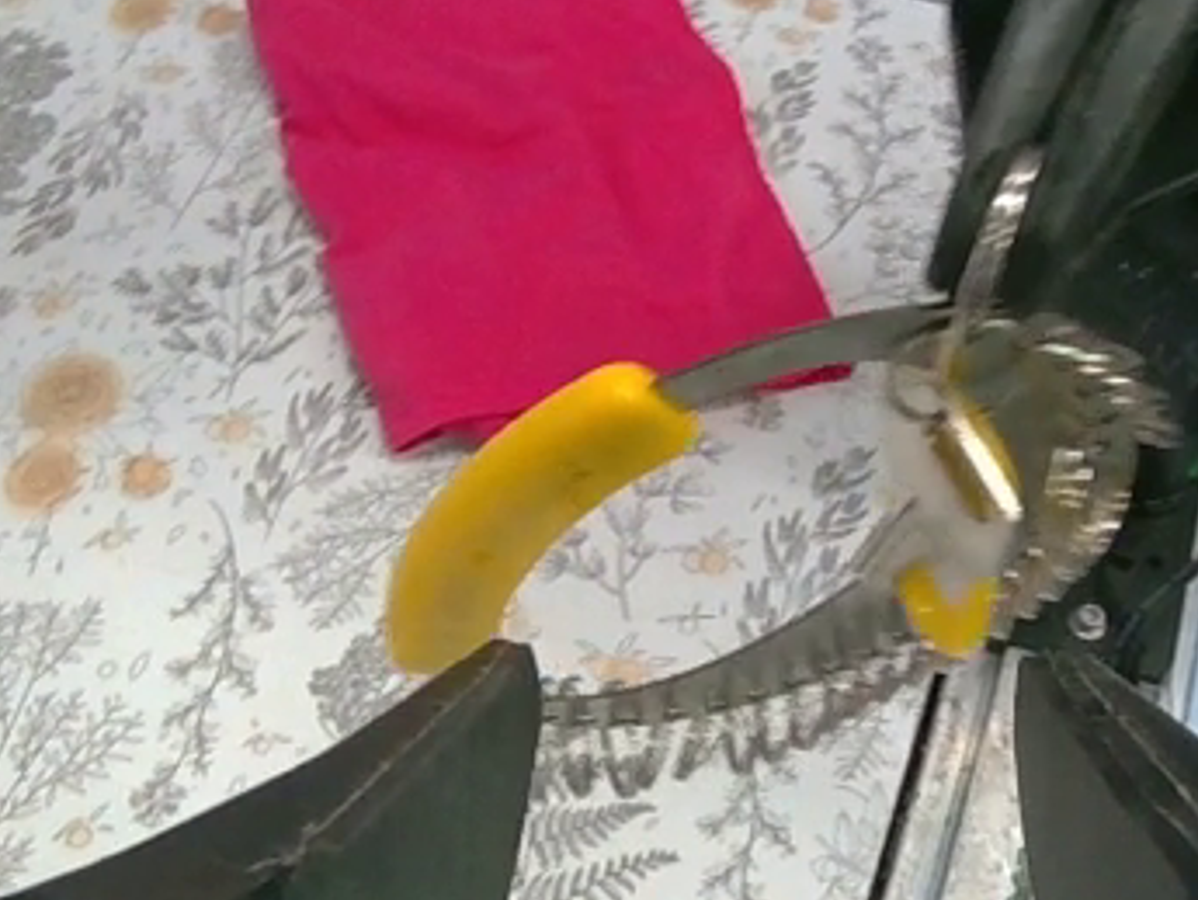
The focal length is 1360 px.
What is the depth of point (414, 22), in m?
0.649
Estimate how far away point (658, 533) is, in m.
0.533
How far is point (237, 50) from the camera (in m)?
0.661
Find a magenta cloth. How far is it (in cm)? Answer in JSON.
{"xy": [522, 161], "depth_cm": 60.1}
